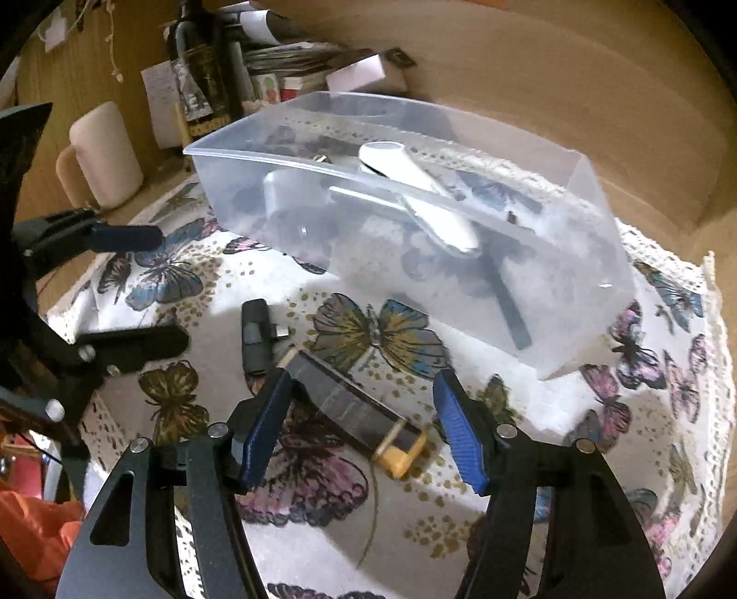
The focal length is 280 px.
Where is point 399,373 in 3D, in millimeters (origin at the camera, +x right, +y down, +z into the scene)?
(18, 33, 132)

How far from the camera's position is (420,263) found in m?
0.125

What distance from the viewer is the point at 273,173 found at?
0.127 metres

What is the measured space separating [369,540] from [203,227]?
0.242m

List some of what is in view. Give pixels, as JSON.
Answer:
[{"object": "cream mug", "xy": [106, 157]}, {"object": "dark wine bottle", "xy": [203, 79]}, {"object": "clear plastic bin", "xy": [590, 258]}]

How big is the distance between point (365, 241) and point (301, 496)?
0.120 metres

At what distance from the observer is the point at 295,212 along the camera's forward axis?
0.470ft

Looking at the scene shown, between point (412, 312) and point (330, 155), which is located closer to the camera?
point (412, 312)

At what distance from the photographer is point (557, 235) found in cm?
18.1

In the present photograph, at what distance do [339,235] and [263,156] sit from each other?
5.7cm

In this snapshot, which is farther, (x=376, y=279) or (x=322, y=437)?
(x=376, y=279)

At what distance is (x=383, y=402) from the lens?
0.405ft

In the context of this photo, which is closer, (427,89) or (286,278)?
(286,278)

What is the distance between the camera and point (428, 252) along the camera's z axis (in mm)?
117

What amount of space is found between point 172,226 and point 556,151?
1.090 ft

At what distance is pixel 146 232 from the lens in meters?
0.141

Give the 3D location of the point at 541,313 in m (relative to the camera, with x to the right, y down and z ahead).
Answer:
(0.077, 0.004, 0.103)

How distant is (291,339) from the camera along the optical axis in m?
0.144
